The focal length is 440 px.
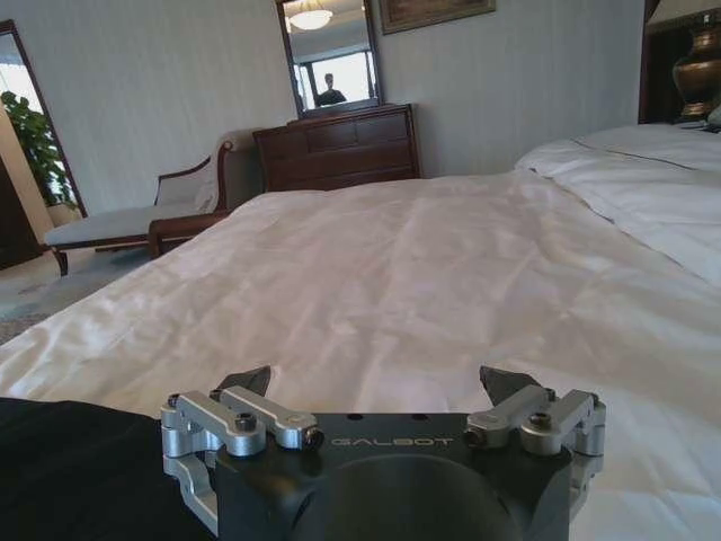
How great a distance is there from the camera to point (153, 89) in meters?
3.690

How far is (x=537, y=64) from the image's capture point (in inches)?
122.84

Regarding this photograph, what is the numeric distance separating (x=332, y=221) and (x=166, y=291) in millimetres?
469

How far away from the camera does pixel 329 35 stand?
3.268 metres

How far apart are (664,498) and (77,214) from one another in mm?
5657

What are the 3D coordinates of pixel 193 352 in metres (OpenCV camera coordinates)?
(-0.225, 0.108, 0.610)

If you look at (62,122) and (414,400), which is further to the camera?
(62,122)

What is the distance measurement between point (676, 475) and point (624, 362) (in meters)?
0.138

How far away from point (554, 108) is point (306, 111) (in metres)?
1.867

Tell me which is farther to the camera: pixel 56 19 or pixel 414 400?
pixel 56 19

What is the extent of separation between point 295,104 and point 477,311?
328.3 centimetres

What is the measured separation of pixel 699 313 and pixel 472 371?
0.273 m

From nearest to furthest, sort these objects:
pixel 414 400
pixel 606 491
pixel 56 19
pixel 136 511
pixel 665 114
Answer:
pixel 606 491 < pixel 136 511 < pixel 414 400 < pixel 665 114 < pixel 56 19

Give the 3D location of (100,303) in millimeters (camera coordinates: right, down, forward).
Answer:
(-496, 57, 853)

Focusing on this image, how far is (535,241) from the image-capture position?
0.778 m

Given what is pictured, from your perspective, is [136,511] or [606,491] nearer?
[606,491]

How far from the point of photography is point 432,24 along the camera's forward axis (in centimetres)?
314.7

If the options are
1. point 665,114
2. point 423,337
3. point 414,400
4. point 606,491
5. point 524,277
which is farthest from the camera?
point 665,114

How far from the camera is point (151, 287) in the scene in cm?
88.8

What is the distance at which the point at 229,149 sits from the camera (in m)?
3.002

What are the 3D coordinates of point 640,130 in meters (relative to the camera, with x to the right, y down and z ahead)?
(0.882, -0.448, 1.351)

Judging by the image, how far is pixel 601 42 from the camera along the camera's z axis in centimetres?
300.3

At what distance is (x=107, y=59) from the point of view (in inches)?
144.21
